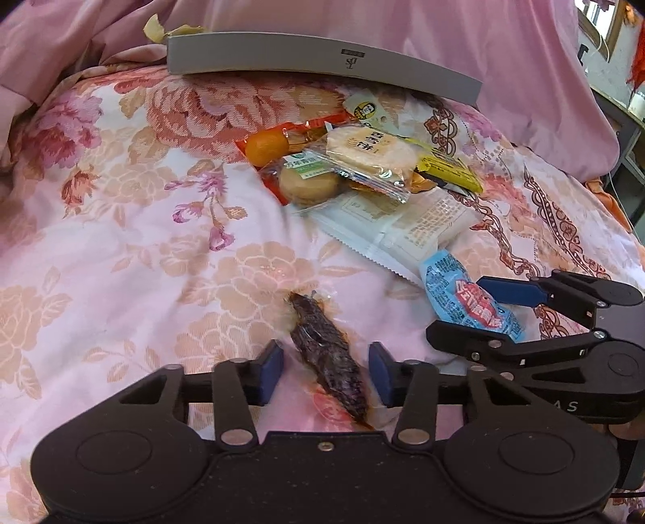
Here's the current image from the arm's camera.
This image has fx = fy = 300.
Suppose a depth-based mist overlay is applied to the picture. Which of the small orange located at (266, 147) or the dark dried-meat snack would be hidden more by the mist?
Answer: the small orange
Pulled directly away from the camera, would the small orange located at (266, 147) lead the way ahead of the dark dried-meat snack?
Answer: yes
